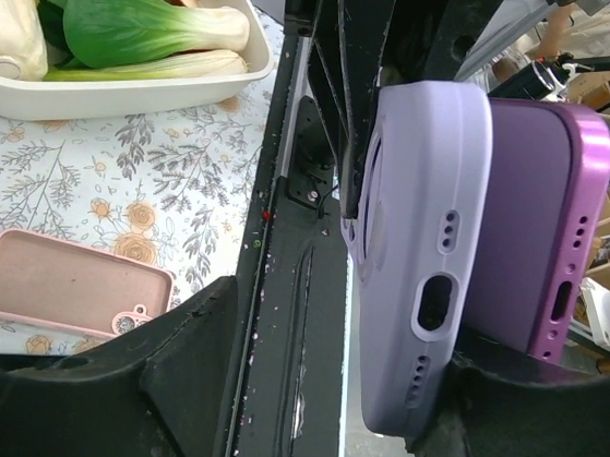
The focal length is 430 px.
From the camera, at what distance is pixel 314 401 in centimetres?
46.3

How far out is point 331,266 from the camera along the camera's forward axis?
1.834 ft

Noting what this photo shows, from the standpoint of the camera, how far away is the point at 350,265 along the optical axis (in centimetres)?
58.0

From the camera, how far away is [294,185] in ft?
1.886

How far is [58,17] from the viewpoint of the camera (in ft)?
1.374

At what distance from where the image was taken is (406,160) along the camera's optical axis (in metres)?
0.077

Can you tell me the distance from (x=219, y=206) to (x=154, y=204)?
76 mm

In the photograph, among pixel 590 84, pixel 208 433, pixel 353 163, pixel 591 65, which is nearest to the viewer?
pixel 208 433

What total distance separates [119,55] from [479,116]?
0.458 metres

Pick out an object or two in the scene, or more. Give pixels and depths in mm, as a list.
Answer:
- lilac phone case (421,240): 74 mm
- purple phone (530,218): 76 mm

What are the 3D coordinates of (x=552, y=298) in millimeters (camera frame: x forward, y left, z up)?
(76, -45, -13)

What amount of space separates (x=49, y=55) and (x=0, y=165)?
0.121 meters

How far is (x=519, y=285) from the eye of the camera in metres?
0.080

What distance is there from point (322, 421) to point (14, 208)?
366 millimetres

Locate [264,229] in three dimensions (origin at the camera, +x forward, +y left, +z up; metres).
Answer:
(0.531, 0.050, -0.002)

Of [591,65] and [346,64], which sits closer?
[346,64]

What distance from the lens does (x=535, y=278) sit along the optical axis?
0.077 m

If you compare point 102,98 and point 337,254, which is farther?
point 337,254
